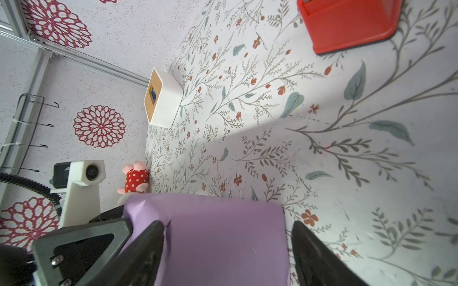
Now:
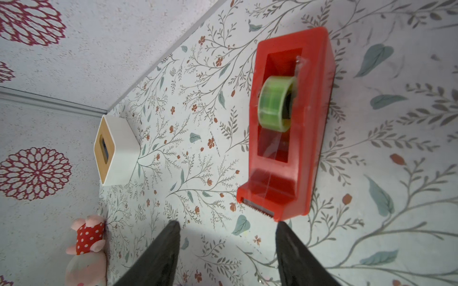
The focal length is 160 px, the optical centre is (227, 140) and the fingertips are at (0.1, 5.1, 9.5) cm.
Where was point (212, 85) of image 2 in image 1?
out of view
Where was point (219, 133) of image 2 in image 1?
[266, 27]
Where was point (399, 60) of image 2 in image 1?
out of view
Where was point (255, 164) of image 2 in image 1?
out of view
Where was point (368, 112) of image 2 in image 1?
out of view
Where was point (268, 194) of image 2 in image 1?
out of view
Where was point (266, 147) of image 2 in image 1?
out of view
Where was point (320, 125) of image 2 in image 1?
out of view
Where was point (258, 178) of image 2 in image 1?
out of view
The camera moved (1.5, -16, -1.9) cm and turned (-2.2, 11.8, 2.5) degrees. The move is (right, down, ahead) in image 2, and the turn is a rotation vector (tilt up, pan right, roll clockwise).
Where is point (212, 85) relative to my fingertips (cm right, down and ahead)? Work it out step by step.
In image 1: out of view, so can't triangulate
Estimated depth ≈ 28.5 cm
Right of the camera ≈ -2.6 cm
Down from the camera ≈ -9.1 cm
From the fingertips = (right, down, depth) − fingertips = (-2.6, -9.1, 28.5) − (0.1, 5.1, 9.5) = (-2.7, -14.2, 19.0) cm
Between the fingers? no
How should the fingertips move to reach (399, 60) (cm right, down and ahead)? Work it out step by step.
In image 1: out of view, so can't triangulate
Estimated depth ≈ 14.0 cm
Right of the camera ≈ 15.1 cm
Down from the camera ≈ -6.5 cm
From the fingertips = (right, down, depth) − fingertips = (15.1, -6.5, 14.0) − (0.1, 5.1, 9.5) = (15.0, -11.6, 4.5) cm
Between the fingers? no
